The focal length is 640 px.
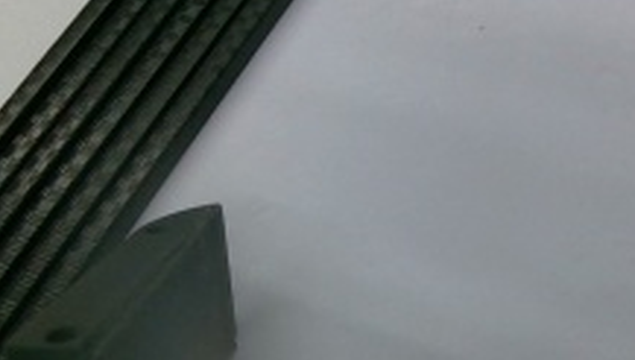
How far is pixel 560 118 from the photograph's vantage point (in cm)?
11.5

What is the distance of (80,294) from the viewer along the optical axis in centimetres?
7.3

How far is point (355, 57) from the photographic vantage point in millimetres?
129

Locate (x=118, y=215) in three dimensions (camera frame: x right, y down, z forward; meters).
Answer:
(-0.033, 0.006, 0.115)

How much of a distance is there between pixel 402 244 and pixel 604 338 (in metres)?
0.036

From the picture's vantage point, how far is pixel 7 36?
144mm

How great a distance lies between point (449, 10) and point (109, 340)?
0.097 meters

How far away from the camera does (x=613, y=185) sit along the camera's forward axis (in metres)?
0.107

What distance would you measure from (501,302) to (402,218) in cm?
2.3

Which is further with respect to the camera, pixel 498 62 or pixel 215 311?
pixel 498 62

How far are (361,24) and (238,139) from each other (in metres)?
0.035

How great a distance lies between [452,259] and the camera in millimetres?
105

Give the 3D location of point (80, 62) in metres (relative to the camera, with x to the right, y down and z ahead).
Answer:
(-0.045, -0.023, 0.133)

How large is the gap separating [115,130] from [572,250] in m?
0.085

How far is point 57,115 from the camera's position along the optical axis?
12.8 cm

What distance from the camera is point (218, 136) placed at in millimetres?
124

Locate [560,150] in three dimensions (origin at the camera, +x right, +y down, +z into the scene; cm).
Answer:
(4.5, -0.5, 11.2)

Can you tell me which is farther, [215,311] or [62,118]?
[62,118]

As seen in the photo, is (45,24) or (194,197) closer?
(194,197)

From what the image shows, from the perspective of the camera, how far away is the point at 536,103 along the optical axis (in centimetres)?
11.7

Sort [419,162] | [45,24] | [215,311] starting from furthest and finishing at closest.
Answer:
[45,24] > [419,162] > [215,311]

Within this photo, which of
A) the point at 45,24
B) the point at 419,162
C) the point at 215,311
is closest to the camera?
the point at 215,311

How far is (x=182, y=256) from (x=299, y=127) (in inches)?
1.89
